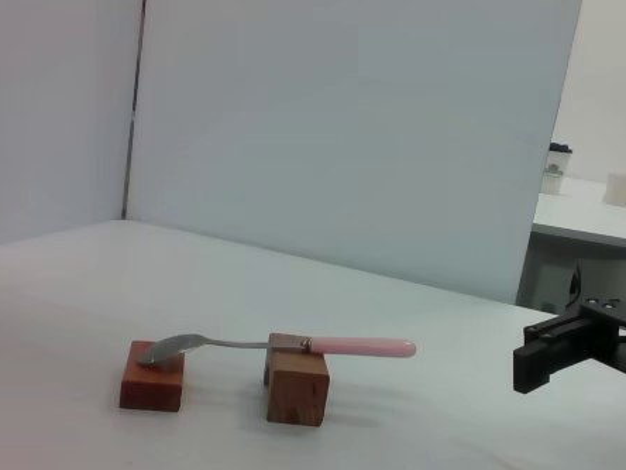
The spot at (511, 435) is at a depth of 482 millimetres.
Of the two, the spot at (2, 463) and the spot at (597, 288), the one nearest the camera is the spot at (2, 463).
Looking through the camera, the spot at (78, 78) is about 769 millimetres away.
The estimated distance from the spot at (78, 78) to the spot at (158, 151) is 127 millimetres.
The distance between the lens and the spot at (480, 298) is 798 millimetres.
